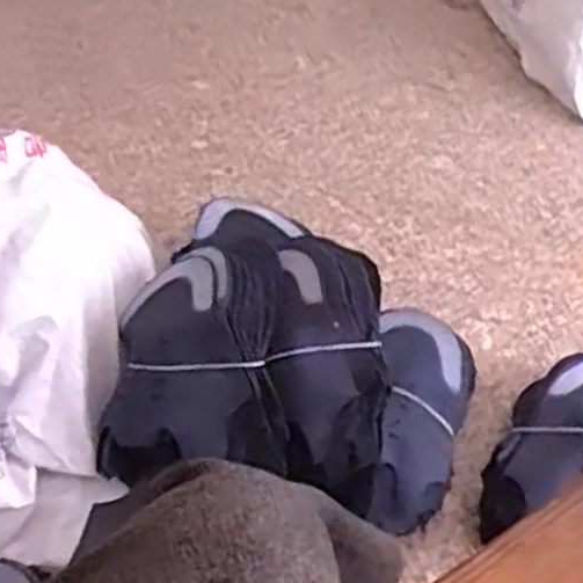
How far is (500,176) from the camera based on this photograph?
1.23 meters

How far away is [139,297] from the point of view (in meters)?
0.94

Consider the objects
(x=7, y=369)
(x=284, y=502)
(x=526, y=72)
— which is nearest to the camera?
(x=284, y=502)

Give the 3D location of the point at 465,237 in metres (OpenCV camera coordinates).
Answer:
(0.232, -0.069, 1.169)

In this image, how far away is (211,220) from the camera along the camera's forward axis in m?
1.04

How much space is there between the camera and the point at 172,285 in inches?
37.03

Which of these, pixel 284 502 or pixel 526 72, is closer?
pixel 284 502

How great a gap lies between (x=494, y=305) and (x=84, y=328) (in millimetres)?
511

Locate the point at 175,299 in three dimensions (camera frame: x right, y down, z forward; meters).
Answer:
(-0.121, 0.012, 0.927)

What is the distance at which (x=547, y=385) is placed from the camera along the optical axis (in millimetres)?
928

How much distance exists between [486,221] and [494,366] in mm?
228

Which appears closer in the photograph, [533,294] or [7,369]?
[7,369]

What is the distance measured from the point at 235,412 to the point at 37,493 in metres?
0.23

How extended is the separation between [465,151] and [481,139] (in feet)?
0.11

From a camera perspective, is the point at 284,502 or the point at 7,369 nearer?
the point at 284,502

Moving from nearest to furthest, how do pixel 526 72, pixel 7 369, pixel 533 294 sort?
pixel 7 369, pixel 533 294, pixel 526 72

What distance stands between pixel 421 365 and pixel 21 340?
41.0 centimetres

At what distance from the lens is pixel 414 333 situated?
964 millimetres

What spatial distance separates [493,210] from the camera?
1.20m

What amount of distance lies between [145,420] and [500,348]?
1.465 ft

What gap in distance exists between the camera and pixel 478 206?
3.939 feet

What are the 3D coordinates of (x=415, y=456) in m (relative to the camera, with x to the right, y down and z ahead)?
(0.127, 0.170, 0.876)

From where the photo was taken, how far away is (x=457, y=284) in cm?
112.9
